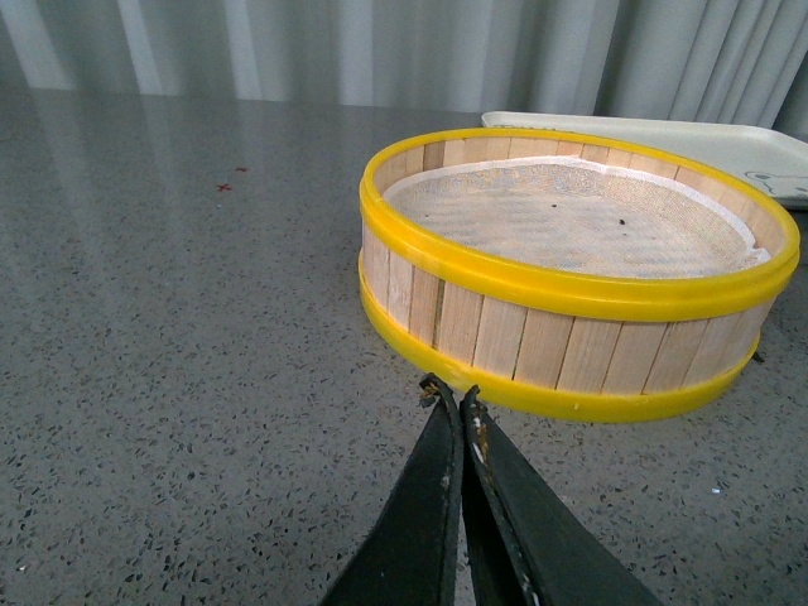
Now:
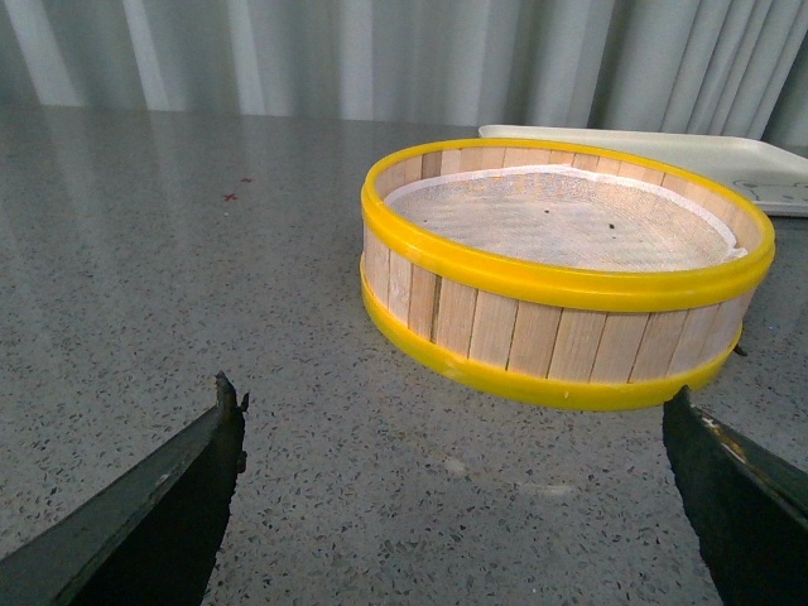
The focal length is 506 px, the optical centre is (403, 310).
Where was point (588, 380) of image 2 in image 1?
[600, 392]
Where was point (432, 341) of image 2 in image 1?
[434, 347]
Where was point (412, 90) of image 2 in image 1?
[413, 75]
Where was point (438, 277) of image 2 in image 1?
[441, 281]
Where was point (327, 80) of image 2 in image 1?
[326, 64]
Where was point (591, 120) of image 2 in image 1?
[598, 104]
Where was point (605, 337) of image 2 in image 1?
[619, 348]
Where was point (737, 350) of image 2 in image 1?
[755, 356]
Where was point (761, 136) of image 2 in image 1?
[773, 124]
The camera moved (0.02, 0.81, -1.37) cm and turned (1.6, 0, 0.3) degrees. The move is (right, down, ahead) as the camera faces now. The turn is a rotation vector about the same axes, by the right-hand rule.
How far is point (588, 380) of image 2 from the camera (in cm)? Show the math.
Same point in image 1: (600, 392)
Lens distortion: small
With the camera's turn undone = (600, 392) rotated by (-1.6, 0, -0.3) degrees = (601, 406)
Disparity in y = 406 - 380 = 26 px
Pixels from centre = 406 - 310 = 96 px
Depth = (focal length * move down - pixels from centre * move ahead) / disparity = (506 * 0.81 - 96 * (-1.37)) / 26 = (409.86 - (-131.52)) / 26 = 541.38 / 26 = 20.8 cm
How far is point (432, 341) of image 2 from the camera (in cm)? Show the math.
Same point in image 1: (434, 347)
Lens distortion: small
With the camera's turn undone = (434, 347) rotated by (-1.6, 0, -0.3) degrees = (434, 361)
Disparity in y = 361 - 341 = 20 px
Pixels from centre = 361 - 310 = 51 px
Depth = (focal length * move down - pixels from centre * move ahead) / disparity = (506 * 0.81 - 51 * (-1.37)) / 20 = (409.86 - (-69.87)) / 20 = 479.73 / 20 = 24.0 cm
